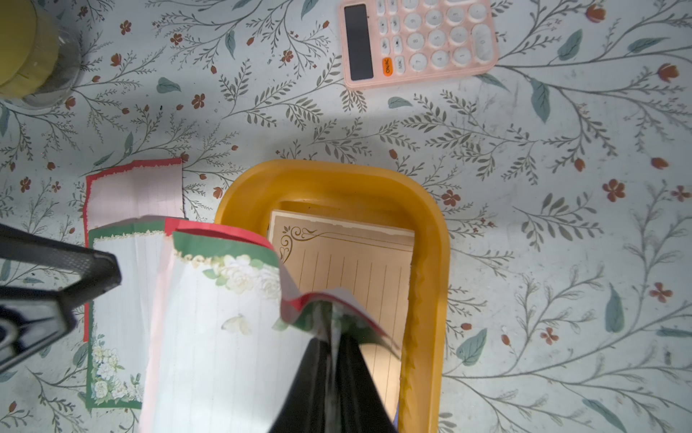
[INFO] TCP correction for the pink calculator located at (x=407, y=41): 6 centimetres to the right, then 12 centimetres up.
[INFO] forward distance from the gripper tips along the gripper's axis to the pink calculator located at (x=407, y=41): 21 centimetres.
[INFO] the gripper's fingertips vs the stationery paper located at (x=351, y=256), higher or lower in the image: Lower.
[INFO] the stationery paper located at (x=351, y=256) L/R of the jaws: Right.
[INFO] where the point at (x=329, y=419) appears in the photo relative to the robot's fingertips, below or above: Below.
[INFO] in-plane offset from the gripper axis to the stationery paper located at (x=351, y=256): 1 centimetre to the right, then 4 centimetres down.
